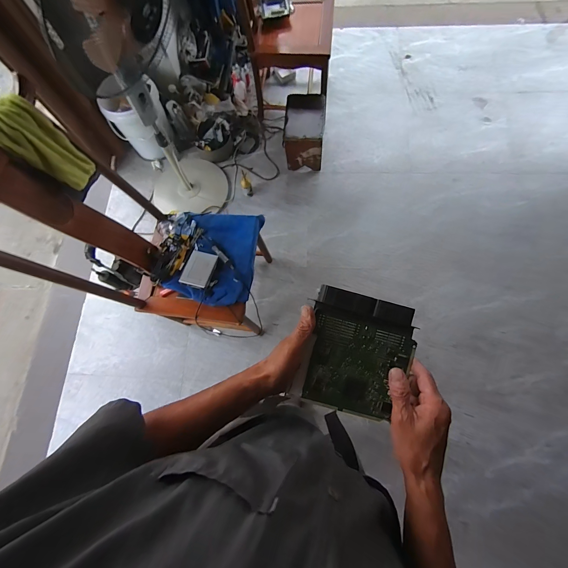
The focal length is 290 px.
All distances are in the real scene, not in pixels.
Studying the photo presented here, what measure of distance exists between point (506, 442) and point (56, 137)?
6.247ft

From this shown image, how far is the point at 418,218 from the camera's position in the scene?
1.562m

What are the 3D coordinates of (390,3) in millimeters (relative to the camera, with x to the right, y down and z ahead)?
(706, -1871, 1918)

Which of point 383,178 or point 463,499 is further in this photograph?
point 383,178

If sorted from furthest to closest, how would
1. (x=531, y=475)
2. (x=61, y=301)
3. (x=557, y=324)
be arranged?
1. (x=61, y=301)
2. (x=557, y=324)
3. (x=531, y=475)

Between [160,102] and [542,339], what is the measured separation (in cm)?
217.1

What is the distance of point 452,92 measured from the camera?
171.7 cm

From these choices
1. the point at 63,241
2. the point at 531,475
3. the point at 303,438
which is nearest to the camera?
the point at 303,438

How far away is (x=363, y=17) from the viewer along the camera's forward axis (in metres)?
1.959

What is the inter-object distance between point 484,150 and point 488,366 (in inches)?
45.74

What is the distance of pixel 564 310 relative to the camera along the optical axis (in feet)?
4.248

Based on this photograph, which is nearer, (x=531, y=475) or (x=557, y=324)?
(x=531, y=475)

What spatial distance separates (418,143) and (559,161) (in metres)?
0.680

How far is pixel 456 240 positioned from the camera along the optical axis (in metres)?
1.507

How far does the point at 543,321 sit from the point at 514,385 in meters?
0.319

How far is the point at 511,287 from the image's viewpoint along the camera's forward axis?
136.9cm

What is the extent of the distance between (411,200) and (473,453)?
1.245 metres

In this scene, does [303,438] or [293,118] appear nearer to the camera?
[303,438]

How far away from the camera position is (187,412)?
385 millimetres

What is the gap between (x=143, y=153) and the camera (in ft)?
5.500

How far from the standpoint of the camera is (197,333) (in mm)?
1419

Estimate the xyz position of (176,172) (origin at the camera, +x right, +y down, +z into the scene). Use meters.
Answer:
(-0.560, -0.584, 1.507)

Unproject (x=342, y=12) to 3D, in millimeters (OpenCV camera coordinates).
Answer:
(399, -1837, 1948)
